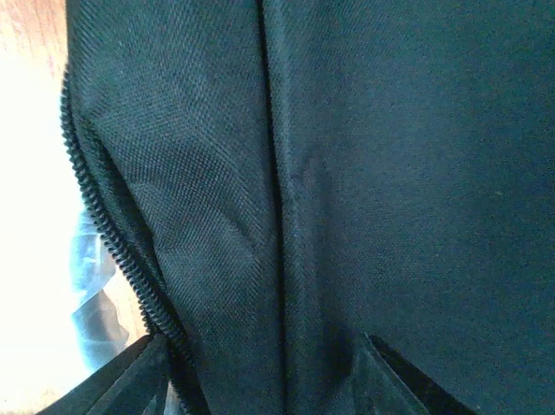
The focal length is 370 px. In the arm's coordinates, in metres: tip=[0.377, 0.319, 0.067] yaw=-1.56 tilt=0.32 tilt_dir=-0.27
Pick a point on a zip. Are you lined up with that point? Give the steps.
Zip: pixel (158, 320)
Going straight down, the gripper lands at: (260, 353)
Offset right in the image ≈ -0.025 m
Offset up in the image ≈ 0.012 m
Image right, in the arm's axes = (cos(yaw), sin(yaw)) = (cos(-1.56), sin(-1.56)) = (0.011, -1.000)
Image up, in the arm's axes = (-sin(yaw), cos(yaw)) = (1.000, 0.011)
Move = offset right × image right + offset up × image up = -0.025 × (0.011, -1.000) + 0.012 × (1.000, 0.011) = (0.012, 0.025) m
Goal = tip + move = (0.377, 0.319) + (0.012, 0.025) = (0.389, 0.344) m
Distance to move = √(0.012² + 0.025²) = 0.028 m
Lined up (within 0.02 m)? 0.028 ≥ 0.02, so no
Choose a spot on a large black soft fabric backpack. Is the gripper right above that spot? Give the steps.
Large black soft fabric backpack: pixel (316, 179)
Going straight down, the gripper lands at: (260, 353)
Offset right in the image ≈ 0.013 m
Offset up in the image ≈ 0.045 m
Image right, in the arm's axes = (cos(yaw), sin(yaw)) = (cos(-1.56), sin(-1.56)) = (0.011, -1.000)
Image up, in the arm's axes = (-sin(yaw), cos(yaw)) = (1.000, 0.011)
Move = offset right × image right + offset up × image up = 0.013 × (0.011, -1.000) + 0.045 × (1.000, 0.011) = (0.045, -0.013) m
Goal = tip + move = (0.377, 0.319) + (0.045, -0.013) = (0.422, 0.306) m
Distance to move = √(0.045² + (-0.013)²) = 0.047 m
Lined up (within 0.02 m)? 0.047 ≥ 0.02, so no
